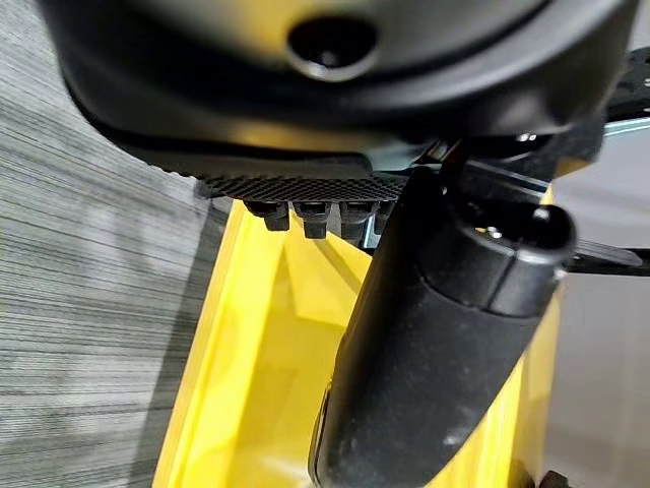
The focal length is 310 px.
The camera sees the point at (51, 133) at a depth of forty-eight centimetres.
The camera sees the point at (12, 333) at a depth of forty-seven centimetres.
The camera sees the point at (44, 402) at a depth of fifty-one centimetres.
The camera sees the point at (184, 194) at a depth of sixty-five centimetres.
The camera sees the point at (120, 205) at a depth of fifty-six centimetres.
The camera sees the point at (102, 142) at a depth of fifty-three centimetres.
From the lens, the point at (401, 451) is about seven centimetres away.
